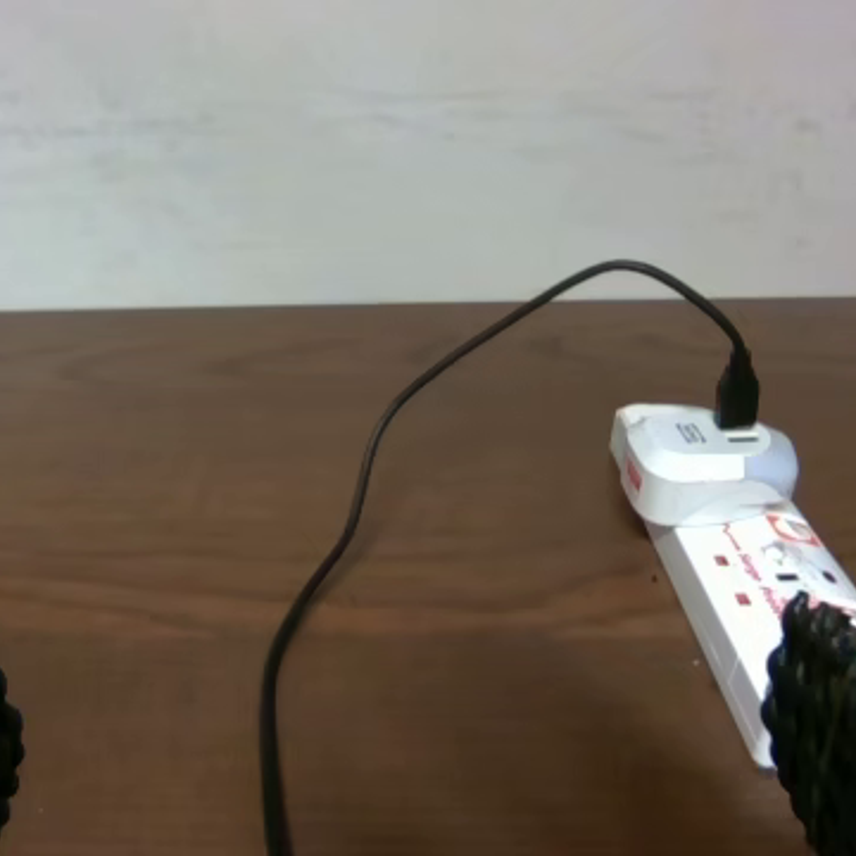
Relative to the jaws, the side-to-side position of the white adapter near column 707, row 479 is 14.0 cm right.
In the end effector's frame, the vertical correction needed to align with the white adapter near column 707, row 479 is 8.4 cm down.
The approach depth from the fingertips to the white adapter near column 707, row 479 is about 21.4 cm.
